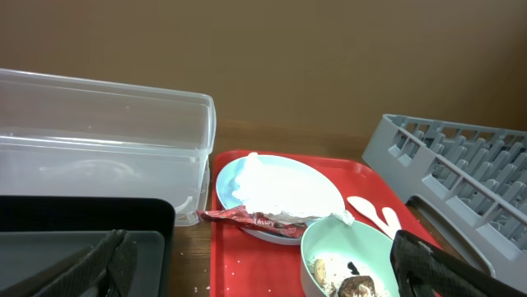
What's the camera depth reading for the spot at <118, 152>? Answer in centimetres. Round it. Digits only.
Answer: 27
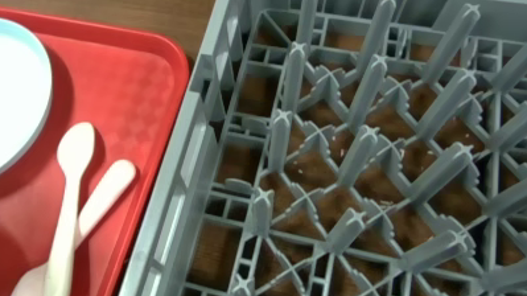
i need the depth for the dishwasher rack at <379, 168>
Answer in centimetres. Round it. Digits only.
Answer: 35
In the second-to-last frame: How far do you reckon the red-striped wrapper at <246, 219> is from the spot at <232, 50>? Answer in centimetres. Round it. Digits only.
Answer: 39
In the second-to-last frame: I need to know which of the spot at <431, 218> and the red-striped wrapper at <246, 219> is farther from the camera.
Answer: spot at <431, 218>
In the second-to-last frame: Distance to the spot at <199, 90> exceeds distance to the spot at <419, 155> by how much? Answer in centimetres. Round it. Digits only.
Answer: 15
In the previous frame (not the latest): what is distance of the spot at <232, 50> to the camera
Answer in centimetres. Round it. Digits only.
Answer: 55
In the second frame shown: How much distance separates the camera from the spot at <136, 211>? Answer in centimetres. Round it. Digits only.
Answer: 32
